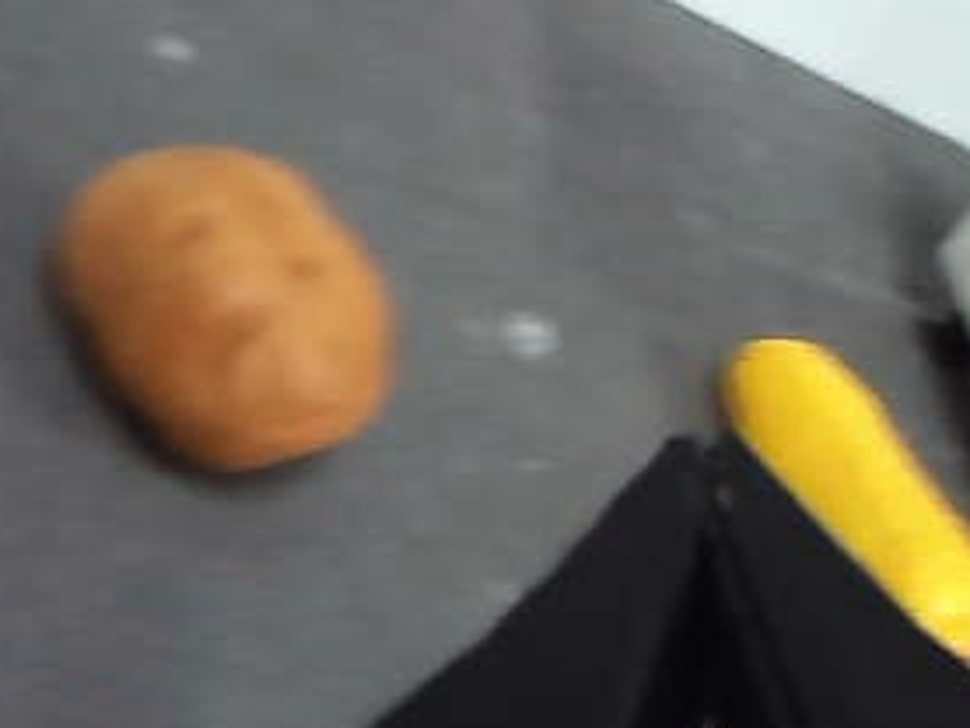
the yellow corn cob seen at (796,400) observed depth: 49.6 cm.
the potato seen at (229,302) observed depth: 35.2 cm.
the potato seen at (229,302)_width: 6.3 cm.
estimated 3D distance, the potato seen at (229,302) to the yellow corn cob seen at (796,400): 20.1 cm.
